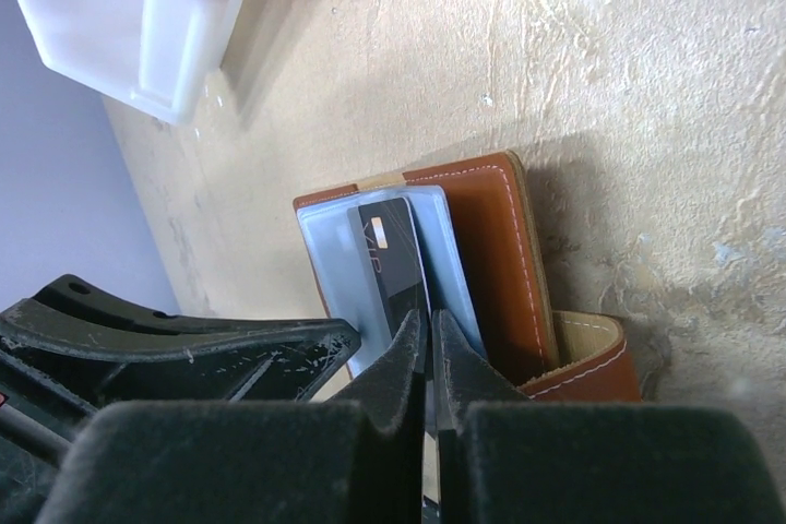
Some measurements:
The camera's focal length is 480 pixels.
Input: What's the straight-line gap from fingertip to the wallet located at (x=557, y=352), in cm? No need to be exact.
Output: It measures 4 cm.
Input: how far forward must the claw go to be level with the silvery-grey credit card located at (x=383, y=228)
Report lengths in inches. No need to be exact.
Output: It's 1 in.
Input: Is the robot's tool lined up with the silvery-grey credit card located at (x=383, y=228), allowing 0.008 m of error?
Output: No.
